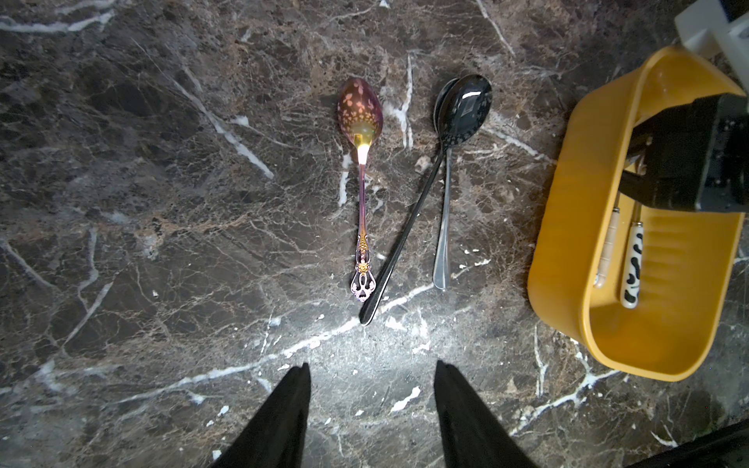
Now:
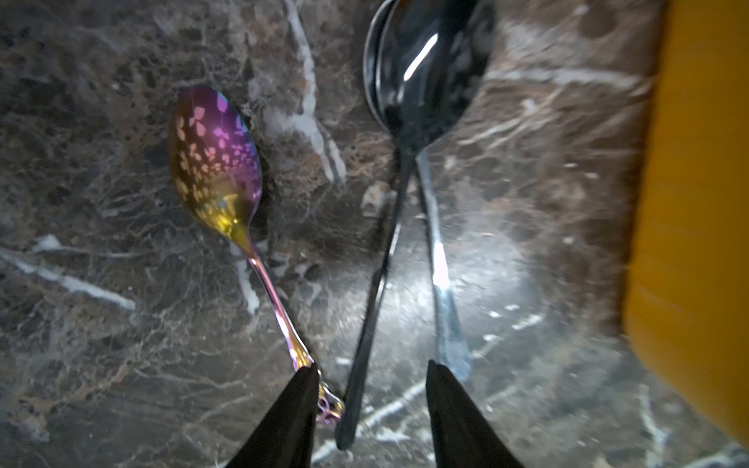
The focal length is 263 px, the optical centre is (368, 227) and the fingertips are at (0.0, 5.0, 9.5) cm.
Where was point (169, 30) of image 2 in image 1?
[355, 51]
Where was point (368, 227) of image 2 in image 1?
[415, 177]
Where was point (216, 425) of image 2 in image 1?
[284, 282]
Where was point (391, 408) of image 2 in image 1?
[399, 302]
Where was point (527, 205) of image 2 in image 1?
[489, 194]
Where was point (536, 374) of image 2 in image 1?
[482, 301]
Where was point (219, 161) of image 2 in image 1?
[363, 114]
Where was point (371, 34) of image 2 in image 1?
[443, 89]
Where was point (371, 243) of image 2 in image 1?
[414, 187]
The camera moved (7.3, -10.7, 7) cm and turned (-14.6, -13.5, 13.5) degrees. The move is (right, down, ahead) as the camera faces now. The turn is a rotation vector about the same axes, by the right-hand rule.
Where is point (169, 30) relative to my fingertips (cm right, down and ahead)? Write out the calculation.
In image 1: (355, 51)
Lens distortion: small
With the camera's turn undone = (355, 51) rotated by (14.6, 13.5, -13.5) degrees = (361, -65)
Parallax in x = 361 - 169 = 192 px
Pixels from centre = 361 - 368 = -7 px
Depth = (focal length × move right - pixels from centre × move ahead) / parallax = (263 × 7.3 - (-7) × 7) / 192 = (1919.9 - (-49)) / 192 = 1968.9 / 192 = 10.3 cm
Right of the camera ≈ -7.8 cm
Down from the camera ≈ -7.3 cm
From the fingertips = (right, down, depth) - fingertips = (-7.8, -7.3, 10.3) - (0.0, 5.0, 9.5) = (-7.8, -12.3, 0.8) cm
Between the fingers? no
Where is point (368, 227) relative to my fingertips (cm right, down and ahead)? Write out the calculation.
In image 1: (415, 177)
Lens distortion: small
With the camera's turn undone = (415, 177) rotated by (14.6, 13.5, -13.5) degrees = (466, 76)
Parallax in y = 76 - 227 = -151 px
Pixels from centre = 76 - 227 = -151 px
Depth = (focal length × move down - pixels from centre × move ahead) / parallax = (263 × (-10.7) - (-151) × 7) / (-151) = (-2814.1 - (-1057)) / (-151) = -1757.1 / (-151) = 11.6 cm
Right of the camera = (x - centre x) × depth / focal length = (368 - 368) × 11.6 / 263 = 0.0 cm
Down from the camera = (y - centre y) × depth / focal length = (227 - 227) × 11.6 / 263 = 0.0 cm
From the fingertips = (right, down, depth) - fingertips = (0.0, 0.0, 11.6) - (0.0, 5.0, 9.5) = (0.0, -5.0, 2.1) cm
Between the fingers? no
